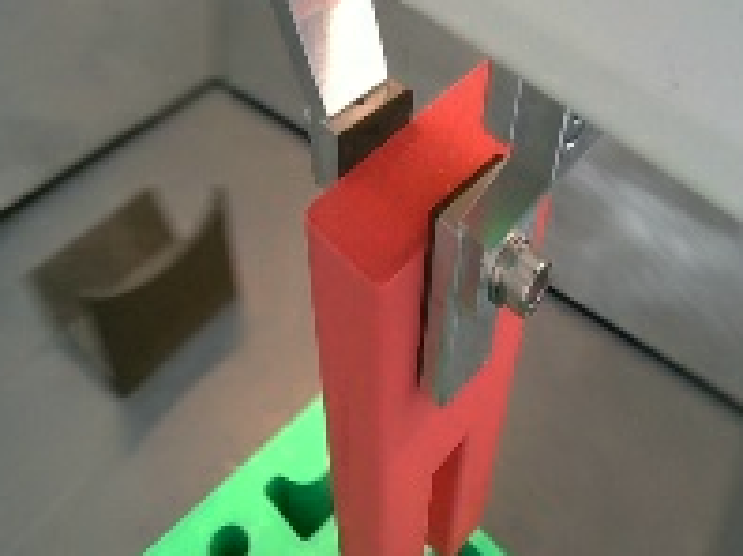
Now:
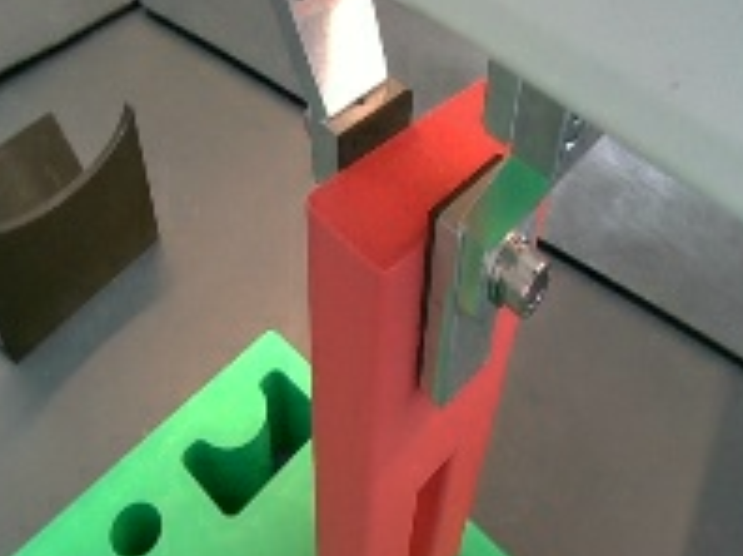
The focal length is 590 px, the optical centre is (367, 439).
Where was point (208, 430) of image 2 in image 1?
[286, 466]
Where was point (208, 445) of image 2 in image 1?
[285, 479]
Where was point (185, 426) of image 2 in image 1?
[268, 462]
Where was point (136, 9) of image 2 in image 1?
[216, 86]
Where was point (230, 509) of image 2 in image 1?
[304, 534]
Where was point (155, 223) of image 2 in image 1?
[234, 282]
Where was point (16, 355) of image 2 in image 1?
[124, 392]
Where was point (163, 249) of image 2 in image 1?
[241, 305]
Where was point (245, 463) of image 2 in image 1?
[316, 496]
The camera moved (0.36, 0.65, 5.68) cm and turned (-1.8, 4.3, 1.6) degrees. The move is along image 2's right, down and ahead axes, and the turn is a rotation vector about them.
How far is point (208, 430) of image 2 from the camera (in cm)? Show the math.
Same point in image 1: (286, 466)
Lens distortion: small
With the camera's turn undone = (286, 466) rotated by (1.8, -4.3, -1.6) degrees = (241, 451)
Disparity in x = 241 - 208 = 33 px
Pixels from centre = 241 - 367 = -126 px
Depth = (focal length · move right - pixels from centre · move ahead) / disparity = (590 · 0.36 - (-126) · 5.68) / 33 = (212.4 - (-715.68)) / 33 = 928.08 / 33 = 28.1 cm
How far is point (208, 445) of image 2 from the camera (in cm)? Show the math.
Same point in image 1: (285, 479)
Lens distortion: small, but non-square pixels can throw off triangulation
Estimated depth ≈ 27.9 cm
